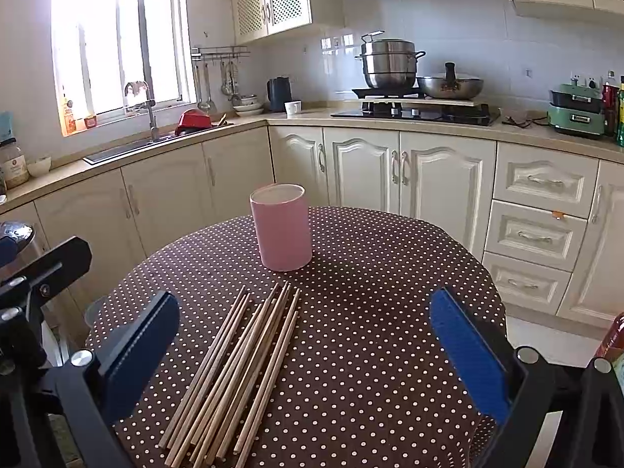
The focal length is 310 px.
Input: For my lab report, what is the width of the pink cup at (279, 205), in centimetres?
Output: Around 7.6 cm
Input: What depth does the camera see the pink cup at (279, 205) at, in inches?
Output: Around 16.3 in
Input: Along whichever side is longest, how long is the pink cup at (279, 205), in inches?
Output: Around 5.3 in
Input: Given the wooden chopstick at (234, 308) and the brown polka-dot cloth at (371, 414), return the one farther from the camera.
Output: The wooden chopstick
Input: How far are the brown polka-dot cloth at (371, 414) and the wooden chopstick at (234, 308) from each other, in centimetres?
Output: Around 22.5 cm
